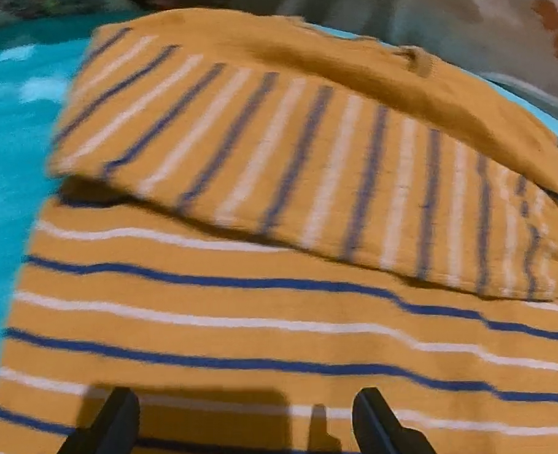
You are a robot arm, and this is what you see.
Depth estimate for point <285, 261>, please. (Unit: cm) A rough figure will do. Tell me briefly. The scene depth at point <285, 261> is 19 cm.
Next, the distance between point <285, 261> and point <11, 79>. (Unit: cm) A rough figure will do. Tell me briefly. Point <285, 261> and point <11, 79> sit about 29 cm from each other.
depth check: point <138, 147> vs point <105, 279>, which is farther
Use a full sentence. Between point <138, 147> and point <105, 279>, the greater distance from the camera belongs to point <138, 147>.
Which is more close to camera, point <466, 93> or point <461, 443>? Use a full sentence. Of point <466, 93> and point <461, 443>, the lower depth value goes to point <461, 443>.
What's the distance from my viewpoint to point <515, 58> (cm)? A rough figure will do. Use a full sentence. In this image, the depth of point <515, 58> is roughly 30 cm.
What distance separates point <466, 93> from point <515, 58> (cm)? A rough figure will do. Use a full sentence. Taking depth into account, point <466, 93> and point <515, 58> are 10 cm apart.
